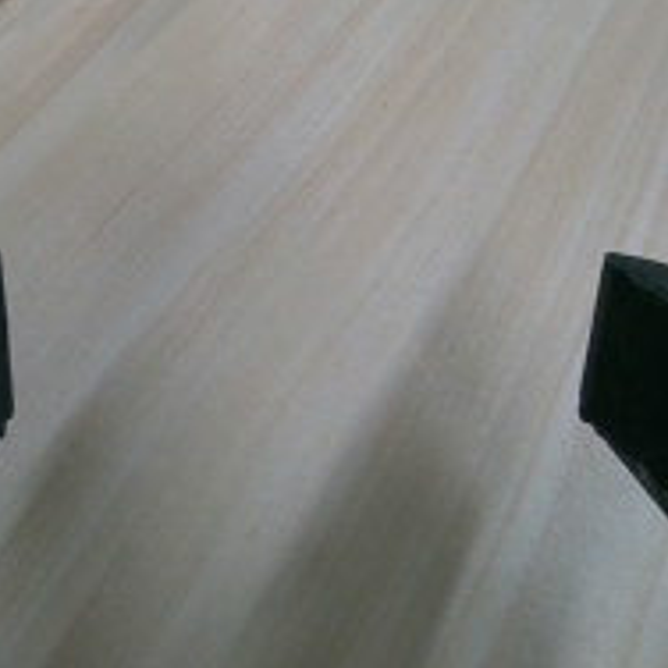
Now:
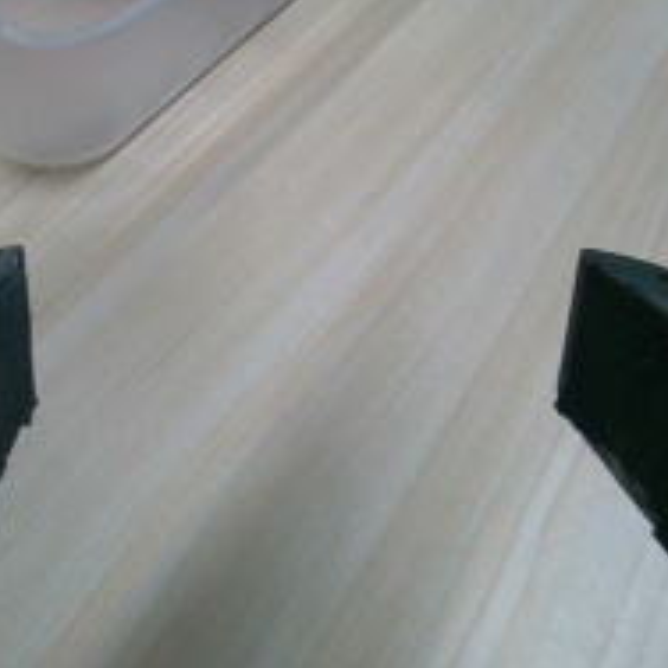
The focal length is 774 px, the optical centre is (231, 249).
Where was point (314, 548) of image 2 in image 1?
[298, 454]
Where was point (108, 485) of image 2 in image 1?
[31, 392]
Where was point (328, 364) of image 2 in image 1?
[308, 224]
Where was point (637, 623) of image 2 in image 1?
out of view
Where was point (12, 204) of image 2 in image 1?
out of view
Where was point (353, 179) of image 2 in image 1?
out of view
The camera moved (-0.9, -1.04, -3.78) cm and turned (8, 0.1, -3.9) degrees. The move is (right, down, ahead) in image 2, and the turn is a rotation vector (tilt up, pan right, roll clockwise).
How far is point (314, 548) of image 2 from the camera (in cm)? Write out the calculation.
Match in image 1: (298, 454)
Lens distortion: small
With the camera's turn undone = (298, 454) rotated by (-8, -0.1, 3.9) degrees = (281, 579)
Parallax in x = 281 - 314 = -33 px
Pixels from centre = 281 - 231 = 50 px
Depth = (focal length * move right - pixels from centre * move ahead) / parallax = (774 * (-0.9) - 50 * (-3.78)) / (-33) = (-696.6 - (-189)) / (-33) = -507.6 / (-33) = 15.4 cm
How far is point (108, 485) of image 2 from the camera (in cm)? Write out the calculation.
Match in image 1: (31, 392)
Lens distortion: small
With the camera's turn undone = (31, 392) rotated by (-8, -0.1, 3.9) degrees = (9, 493)
Parallax in x = 9 - 108 = -99 px
Pixels from centre = 9 - 231 = -222 px
Depth = (focal length * move right - pixels from centre * move ahead) / parallax = (774 * (-0.9) - (-222) * (-3.78)) / (-99) = (-696.6 - 839.16) / (-99) = -1535.76 / (-99) = 15.5 cm
